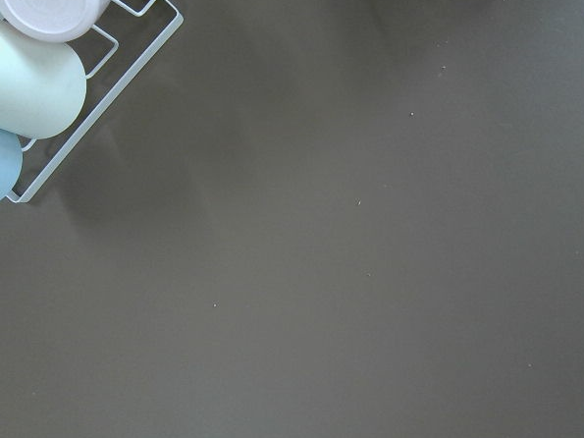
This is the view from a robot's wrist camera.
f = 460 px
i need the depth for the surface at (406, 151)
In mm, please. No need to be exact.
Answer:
The distance from the camera to the surface at (406, 151) comes out to 399 mm.
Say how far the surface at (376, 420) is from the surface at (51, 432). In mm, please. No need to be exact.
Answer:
The 3D distance between the surface at (376, 420) and the surface at (51, 432) comes to 307 mm.
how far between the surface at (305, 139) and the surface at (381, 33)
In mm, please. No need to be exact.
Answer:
Taking depth into account, the surface at (305, 139) and the surface at (381, 33) are 112 mm apart.
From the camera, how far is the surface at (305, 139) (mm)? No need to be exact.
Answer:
By my estimate, the surface at (305, 139) is 404 mm from the camera.
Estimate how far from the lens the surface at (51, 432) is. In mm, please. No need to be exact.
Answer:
From where the picture was taken, the surface at (51, 432) is about 438 mm away.
